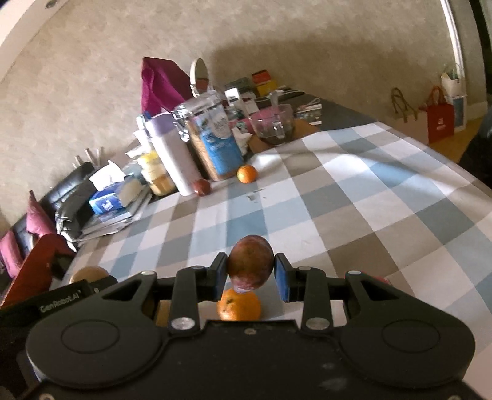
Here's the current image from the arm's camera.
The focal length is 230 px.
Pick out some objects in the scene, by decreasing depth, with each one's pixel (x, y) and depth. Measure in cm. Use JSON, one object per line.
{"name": "beige paper bag", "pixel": [412, 123], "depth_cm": 141.8}
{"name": "magenta bag", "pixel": [165, 86], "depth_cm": 79.1}
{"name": "round mirror", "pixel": [199, 80], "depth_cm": 72.8}
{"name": "blue tissue box", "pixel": [118, 195], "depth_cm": 53.3}
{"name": "clear plastic jar", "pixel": [153, 171], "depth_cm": 52.5}
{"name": "white bottle", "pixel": [174, 153], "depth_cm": 45.6}
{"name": "glass pitcher", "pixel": [274, 125], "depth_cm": 44.6}
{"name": "orange fruit", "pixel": [247, 174], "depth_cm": 43.6}
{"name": "clear plastic jar", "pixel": [204, 117], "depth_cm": 42.1}
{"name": "orange fruit", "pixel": [232, 306], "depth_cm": 19.6}

